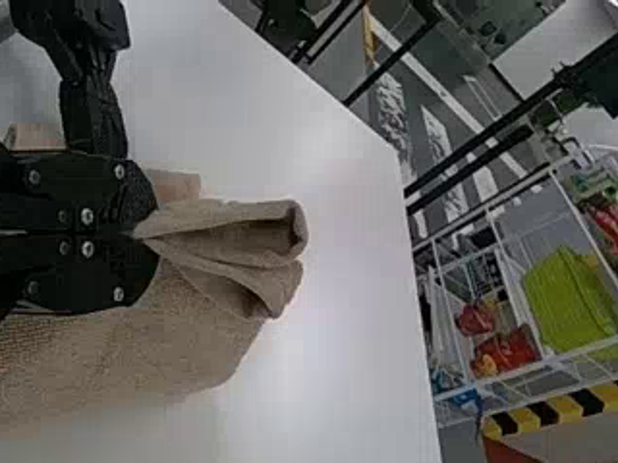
- the surface at (327, 357) depth (from camera) (centimetres): 45.1
- straight-line distance the surface at (111, 408) to the surface at (472, 244) (centimetres): 265.8
- nearer of the surface at (472, 244) and the surface at (112, 137): surface at (112, 137)
- far object the surface at (111, 408) vs the surface at (0, 114): surface at (0, 114)
- the surface at (516, 53) camera depth (centimetres): 906.1
- camera depth of the surface at (418, 68) (centimetres): 563.1
